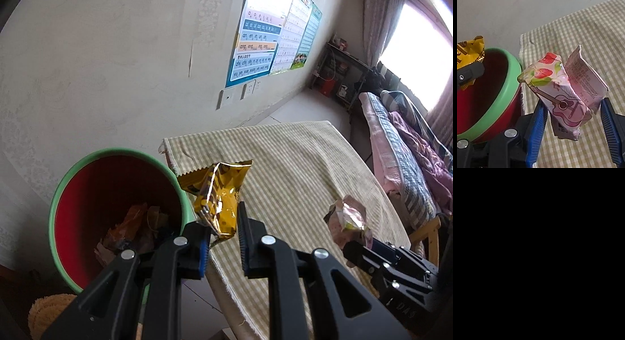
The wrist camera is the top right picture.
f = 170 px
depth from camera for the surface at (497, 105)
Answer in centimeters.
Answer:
27.9 cm.
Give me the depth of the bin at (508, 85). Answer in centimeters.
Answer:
29.9 cm.
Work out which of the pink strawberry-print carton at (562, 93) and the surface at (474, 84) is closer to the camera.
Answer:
The pink strawberry-print carton at (562, 93).
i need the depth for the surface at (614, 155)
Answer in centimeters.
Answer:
7.0 cm.
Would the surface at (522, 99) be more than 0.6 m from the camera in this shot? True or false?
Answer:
False.
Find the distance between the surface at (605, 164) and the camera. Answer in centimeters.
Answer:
19.1 cm.
